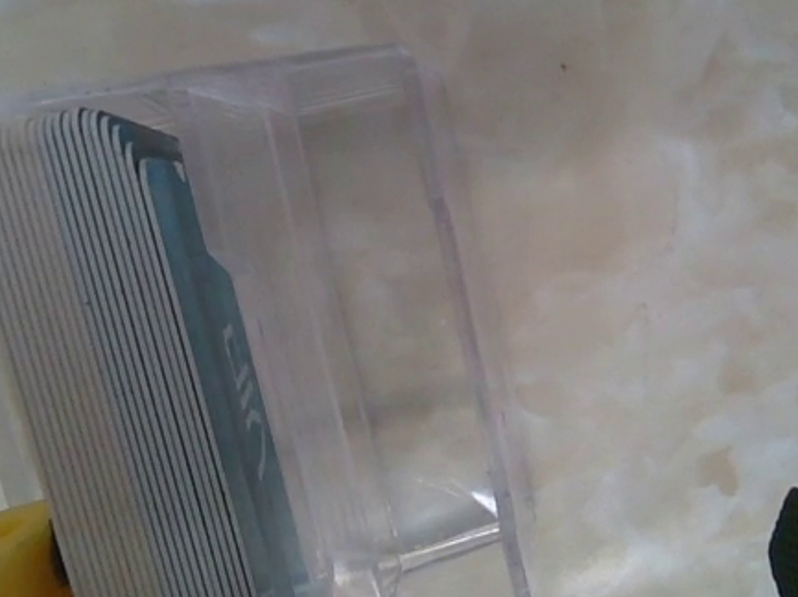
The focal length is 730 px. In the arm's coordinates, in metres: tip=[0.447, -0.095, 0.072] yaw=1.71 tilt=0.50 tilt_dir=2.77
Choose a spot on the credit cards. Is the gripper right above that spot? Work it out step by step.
Credit cards: at (133, 395)
Where the gripper would land: (370, 414)
Error right in the image ≈ -0.036 m
Error up in the image ≈ 0.022 m
Image right, in the arm's axes = (cos(yaw), sin(yaw)) = (cos(1.71), sin(1.71)) = (-0.139, 0.990)
Image up, in the arm's axes = (-sin(yaw), cos(yaw)) = (-0.990, -0.139)
Move = error right * image right + error up * image up = -0.036 * (-0.139, 0.990) + 0.022 * (-0.990, -0.139) = (-0.017, -0.039) m
New position = tip + move = (0.447, -0.095) + (-0.017, -0.039) = (0.430, -0.134) m
Distance to move = sqrt((-0.017)^2 + (-0.039)^2) = 0.043 m
Lined up (within 0.02 m)? 0.043 >= 0.02, so no
